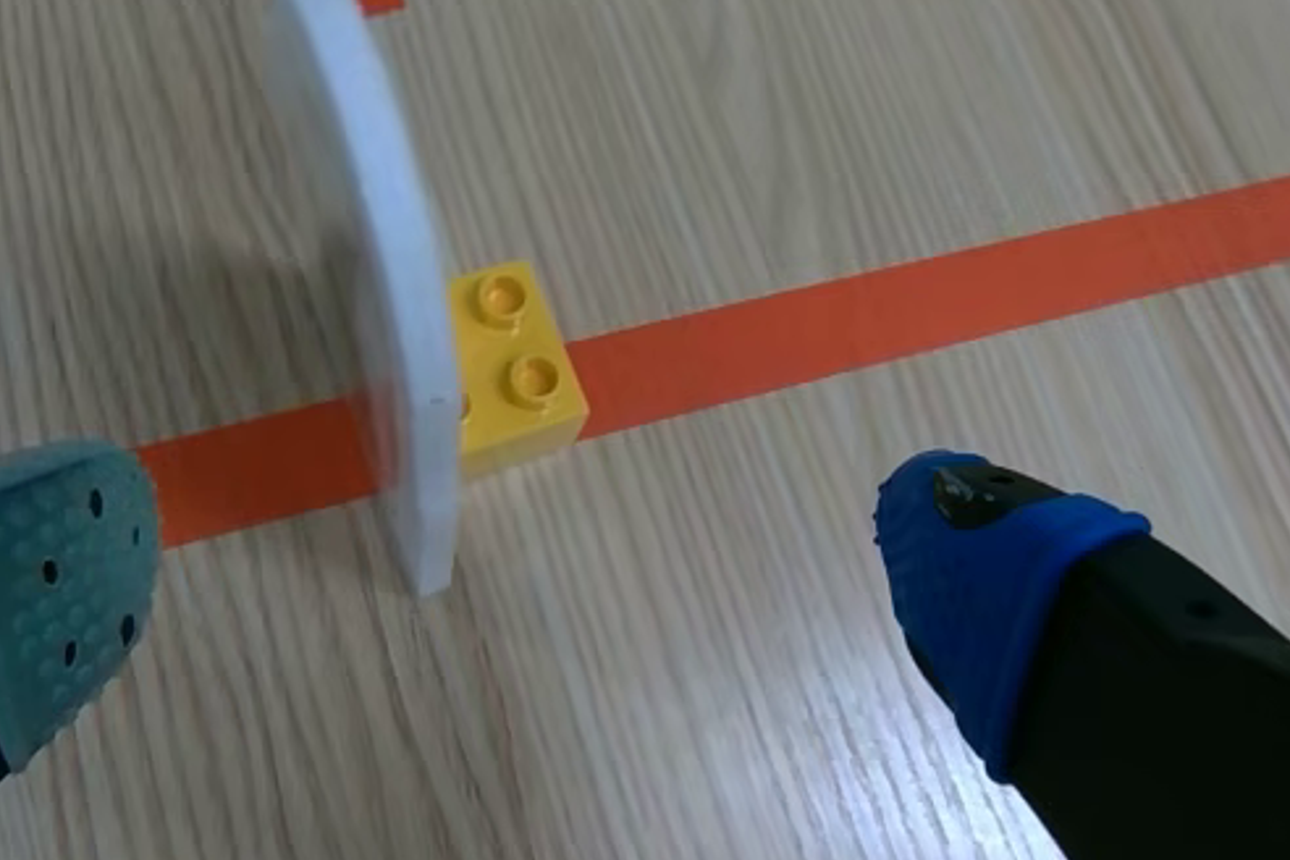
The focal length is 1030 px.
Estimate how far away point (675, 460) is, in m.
0.20
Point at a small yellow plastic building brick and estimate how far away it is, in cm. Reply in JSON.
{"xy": [507, 368], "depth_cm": 18.4}
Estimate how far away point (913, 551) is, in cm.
11.2
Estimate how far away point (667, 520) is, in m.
0.20
